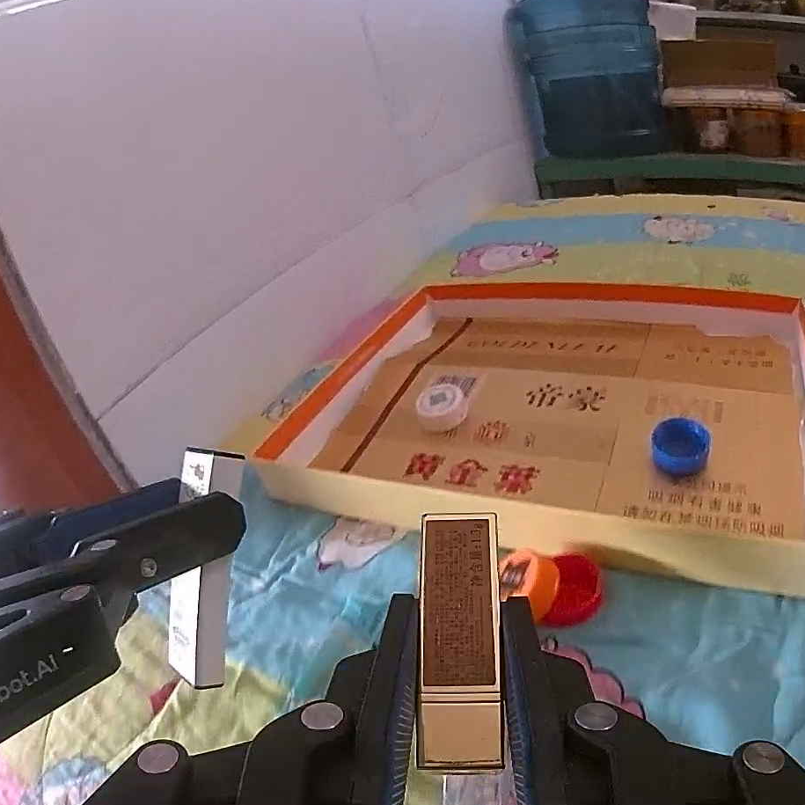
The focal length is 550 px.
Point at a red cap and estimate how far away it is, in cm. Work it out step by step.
Location: (579, 576)
Edge pixels: (570, 626), (582, 554)
Size in pixels = √((582 - 570)² + (626 - 554)²) = 73 px
True size ≈ 3.0 cm
Depth = focal length × true size / size in pixels = 550 × 3.0 / 73 = 22.6 cm
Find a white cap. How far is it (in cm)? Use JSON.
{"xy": [442, 406], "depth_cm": 31.7}
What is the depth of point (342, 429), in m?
0.348
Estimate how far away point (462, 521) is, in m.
0.128
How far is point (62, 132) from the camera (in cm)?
21.7
